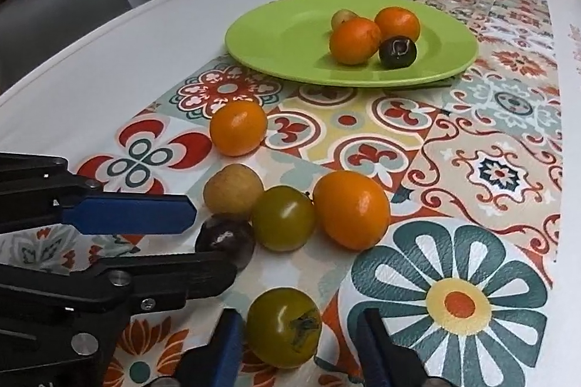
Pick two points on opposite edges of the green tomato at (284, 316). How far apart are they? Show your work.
Real size ≈ 2.8 cm
Edges: (275, 366), (290, 288)
Apparent size = √((290 − 275)² + (366 − 288)²) = 79 px
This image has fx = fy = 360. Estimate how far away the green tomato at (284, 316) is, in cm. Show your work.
Distance = focal length × real size / apparent size = 360 × 2.8 / 79 = 12.8 cm
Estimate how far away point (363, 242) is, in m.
0.146
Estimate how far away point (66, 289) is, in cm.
8.2
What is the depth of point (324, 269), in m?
0.155
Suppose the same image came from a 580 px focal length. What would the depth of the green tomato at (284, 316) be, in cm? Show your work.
Distance = focal length × real size / apparent size = 580 × 2.8 / 79 = 20.6 cm
